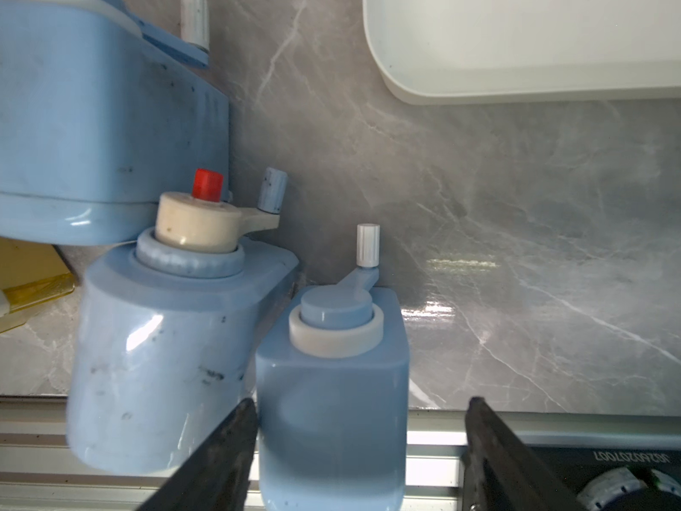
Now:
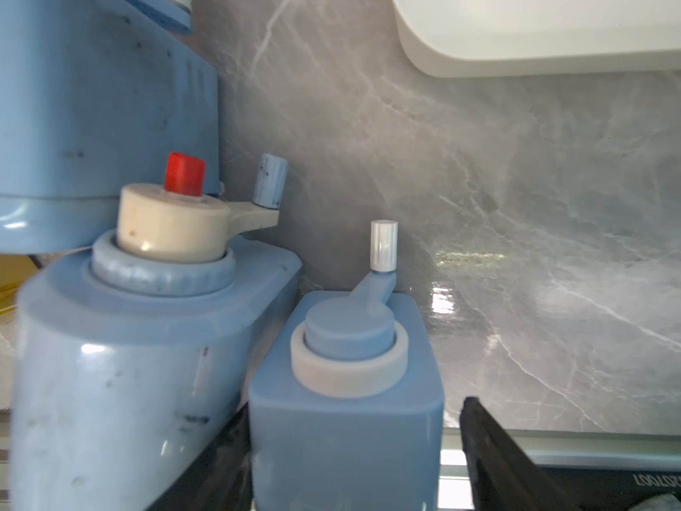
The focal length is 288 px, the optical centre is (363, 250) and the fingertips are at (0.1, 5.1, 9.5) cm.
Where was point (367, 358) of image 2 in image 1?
[349, 328]
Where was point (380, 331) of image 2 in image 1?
[360, 307]
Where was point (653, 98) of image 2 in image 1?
[594, 122]
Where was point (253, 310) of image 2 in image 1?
[259, 293]
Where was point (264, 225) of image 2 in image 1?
[267, 227]
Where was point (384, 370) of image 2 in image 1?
[363, 337]
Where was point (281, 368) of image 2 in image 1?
[281, 338]
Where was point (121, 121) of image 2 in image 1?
[158, 143]
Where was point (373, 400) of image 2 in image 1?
[353, 359]
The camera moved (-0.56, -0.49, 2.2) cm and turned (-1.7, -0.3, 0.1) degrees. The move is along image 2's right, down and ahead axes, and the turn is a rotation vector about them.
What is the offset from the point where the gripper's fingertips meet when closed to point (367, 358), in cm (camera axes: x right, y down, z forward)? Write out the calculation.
Same point in image 1: (349, 328)
Lens distortion: small
Without the rotation = (349, 328) rotated by (1.7, 0.3, -0.1) degrees = (351, 319)
Parallax in y = 319 - 358 = -39 px
Pixels from centre = 319 - 250 = 69 px
Depth = (focal length * move down - pixels from centre * move ahead) / parallax = (288 * (-0.49) - 69 * 2.2) / (-39) = (-141.12 - 151.8) / (-39) = -292.92 / (-39) = 7.5 cm
Right of the camera ≈ 0.1 cm
Down from the camera ≈ 2.6 cm
Offset = (right, down, depth) - fingertips = (0.1, 2.6, 7.5) - (0.1, 5.1, 9.5) = (0.0, -2.5, -2.0) cm
Would the fingertips close on that exact spot? no
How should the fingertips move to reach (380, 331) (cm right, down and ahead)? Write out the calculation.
Same point in image 1: (360, 307)
Lens distortion: small
Without the rotation = (360, 307) rotated by (1.7, 0.3, -0.1) degrees = (362, 298)
Parallax in y = 298 - 331 = -33 px
Pixels from centre = 298 - 250 = 48 px
Depth = (focal length * move down - pixels from centre * move ahead) / parallax = (288 * (-0.49) - 48 * 2.2) / (-33) = (-141.12 - 105.6) / (-33) = -246.72 / (-33) = 7.5 cm
Right of the camera = (x - centre x) * depth / focal length = (380 - 363) * 7.5 / 288 = 0.4 cm
Down from the camera = (y - centre y) * depth / focal length = (331 - 250) * 7.5 / 288 = 2.1 cm
Offset = (right, down, depth) - fingertips = (0.4, 2.1, 7.5) - (0.1, 5.1, 9.5) = (0.3, -3.0, -2.0) cm
Would the fingertips close on that exact spot? no
